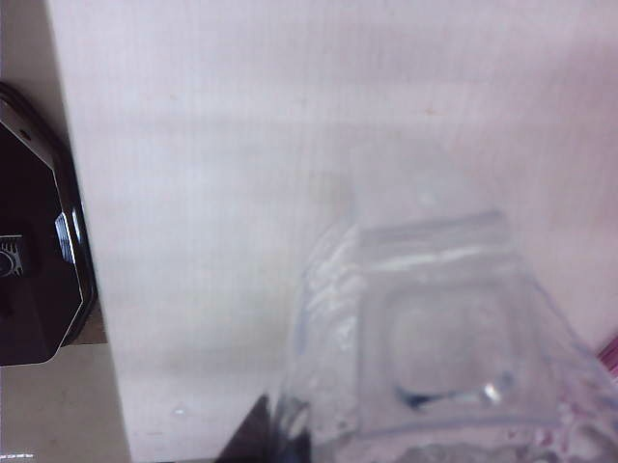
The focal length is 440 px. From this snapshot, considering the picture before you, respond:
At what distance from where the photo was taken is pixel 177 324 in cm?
18.7

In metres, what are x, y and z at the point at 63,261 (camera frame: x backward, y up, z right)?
(-0.788, -0.052, -0.454)

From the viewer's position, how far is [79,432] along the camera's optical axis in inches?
41.75

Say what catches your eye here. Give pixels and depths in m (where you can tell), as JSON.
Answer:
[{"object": "mug", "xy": [434, 357]}, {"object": "cream desktop", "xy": [242, 175], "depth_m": 0.163}]

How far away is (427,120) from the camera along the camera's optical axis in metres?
0.162

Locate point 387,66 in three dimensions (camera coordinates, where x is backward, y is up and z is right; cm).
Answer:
(-15.2, 5.8, 2.4)

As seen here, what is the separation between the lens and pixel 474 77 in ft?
0.517

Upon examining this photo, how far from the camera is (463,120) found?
0.164 m

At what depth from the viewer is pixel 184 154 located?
0.515 feet

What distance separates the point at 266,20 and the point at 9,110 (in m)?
0.764

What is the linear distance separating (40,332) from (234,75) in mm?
862

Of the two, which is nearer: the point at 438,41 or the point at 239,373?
the point at 438,41

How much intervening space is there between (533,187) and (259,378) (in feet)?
0.480

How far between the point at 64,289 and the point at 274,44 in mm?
820

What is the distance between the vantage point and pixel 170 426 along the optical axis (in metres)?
0.211

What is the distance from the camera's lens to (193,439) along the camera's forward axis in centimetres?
21.7
